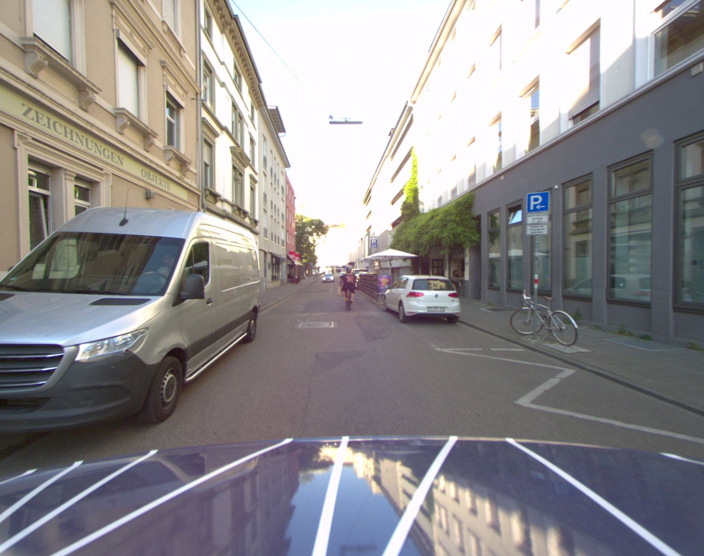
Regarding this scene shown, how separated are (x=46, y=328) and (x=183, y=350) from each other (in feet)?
4.28

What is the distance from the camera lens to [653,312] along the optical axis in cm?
649

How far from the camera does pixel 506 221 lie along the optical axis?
1188 cm

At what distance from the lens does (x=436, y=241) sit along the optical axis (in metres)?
16.6

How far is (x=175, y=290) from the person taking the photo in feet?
12.4

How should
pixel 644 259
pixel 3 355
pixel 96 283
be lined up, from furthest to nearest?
1. pixel 644 259
2. pixel 96 283
3. pixel 3 355

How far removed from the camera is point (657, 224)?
20.9ft

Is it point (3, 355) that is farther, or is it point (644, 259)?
point (644, 259)

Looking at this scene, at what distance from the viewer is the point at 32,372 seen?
2.46m

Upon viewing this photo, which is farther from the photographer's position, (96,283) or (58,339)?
(96,283)

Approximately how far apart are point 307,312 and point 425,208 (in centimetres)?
1264

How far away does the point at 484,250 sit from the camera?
1357 cm

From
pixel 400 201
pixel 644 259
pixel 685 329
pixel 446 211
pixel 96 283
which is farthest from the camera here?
pixel 400 201

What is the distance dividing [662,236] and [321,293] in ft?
64.0

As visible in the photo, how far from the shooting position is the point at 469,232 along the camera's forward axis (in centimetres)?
1461

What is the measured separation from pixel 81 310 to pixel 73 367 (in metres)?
0.82

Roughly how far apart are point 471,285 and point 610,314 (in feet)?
24.9

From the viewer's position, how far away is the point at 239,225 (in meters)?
17.9

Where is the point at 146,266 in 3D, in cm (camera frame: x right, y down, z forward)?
(-303, -18, 468)

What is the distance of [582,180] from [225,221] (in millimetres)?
14344

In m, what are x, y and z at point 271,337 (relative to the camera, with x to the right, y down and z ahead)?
(-2.13, 1.59, 8.50)

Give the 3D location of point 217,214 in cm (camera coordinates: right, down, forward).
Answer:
(-615, -290, 1457)

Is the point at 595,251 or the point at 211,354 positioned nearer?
the point at 211,354
